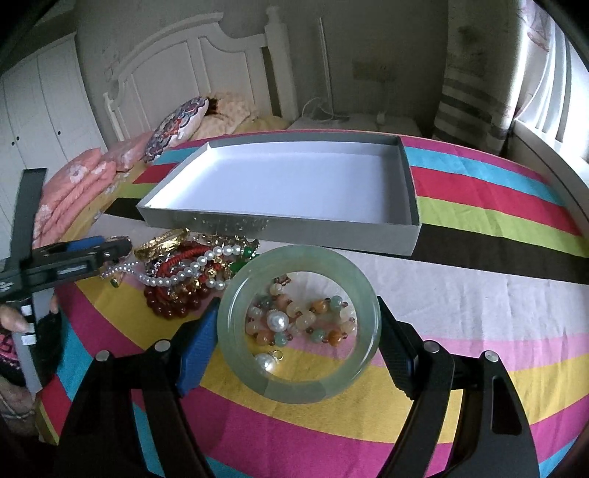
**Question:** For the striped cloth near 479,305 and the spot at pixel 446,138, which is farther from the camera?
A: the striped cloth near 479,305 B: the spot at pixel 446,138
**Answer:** B: the spot at pixel 446,138

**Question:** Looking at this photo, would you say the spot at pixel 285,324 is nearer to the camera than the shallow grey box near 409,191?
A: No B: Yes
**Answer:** B: Yes

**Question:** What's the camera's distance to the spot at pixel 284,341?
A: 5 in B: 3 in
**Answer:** A: 5 in

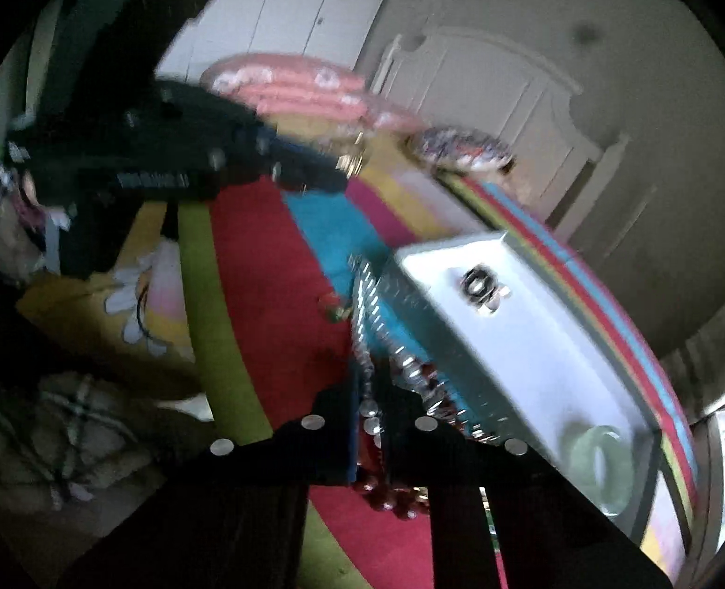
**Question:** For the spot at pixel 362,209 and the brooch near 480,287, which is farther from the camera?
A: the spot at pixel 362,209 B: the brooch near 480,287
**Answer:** A: the spot at pixel 362,209

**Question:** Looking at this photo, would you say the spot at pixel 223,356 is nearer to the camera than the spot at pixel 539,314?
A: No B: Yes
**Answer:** B: Yes

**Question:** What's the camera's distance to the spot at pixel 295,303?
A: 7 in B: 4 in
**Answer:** A: 7 in

